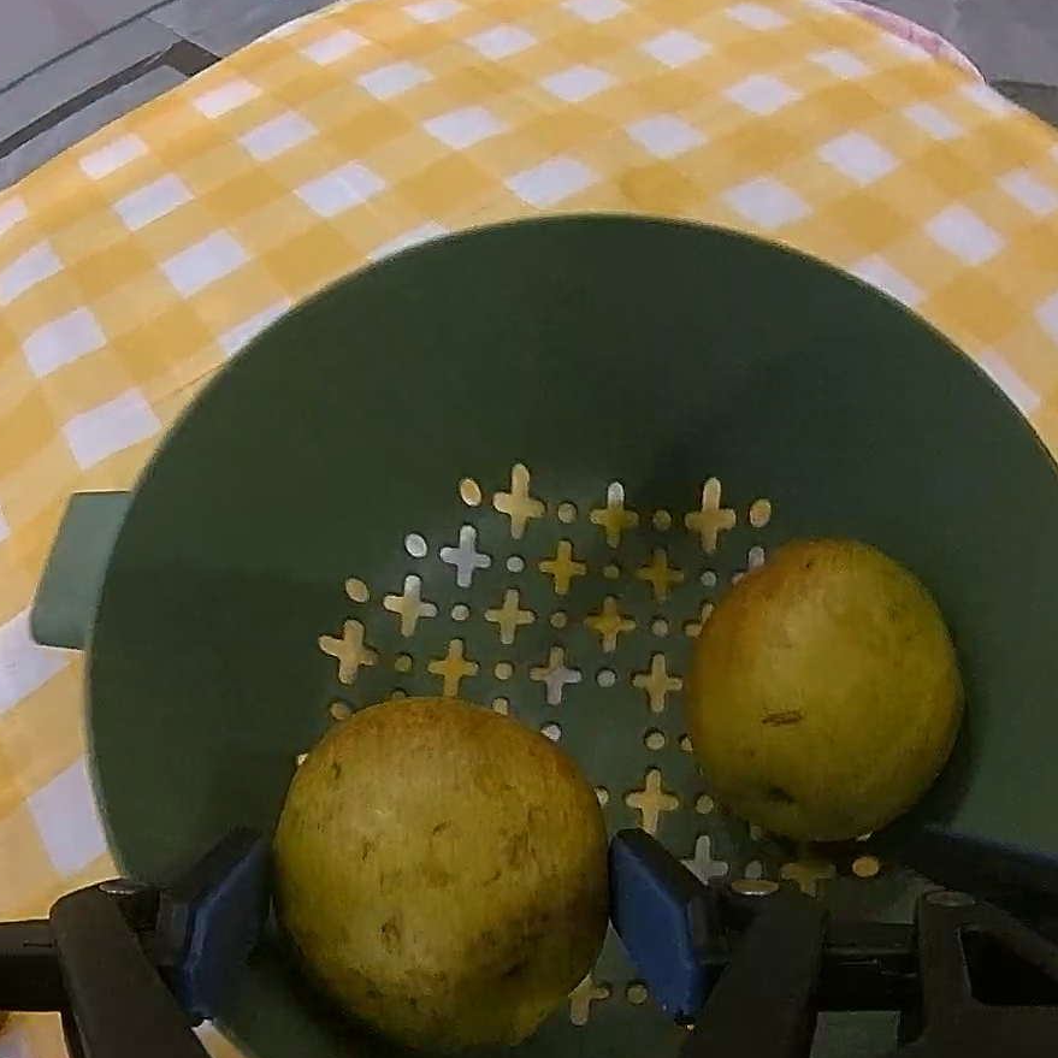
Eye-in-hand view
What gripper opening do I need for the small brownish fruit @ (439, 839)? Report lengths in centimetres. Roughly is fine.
5 cm
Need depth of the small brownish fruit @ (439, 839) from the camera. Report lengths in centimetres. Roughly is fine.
13 cm
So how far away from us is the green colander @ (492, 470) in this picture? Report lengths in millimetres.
244 mm
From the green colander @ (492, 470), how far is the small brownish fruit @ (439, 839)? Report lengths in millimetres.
138 mm
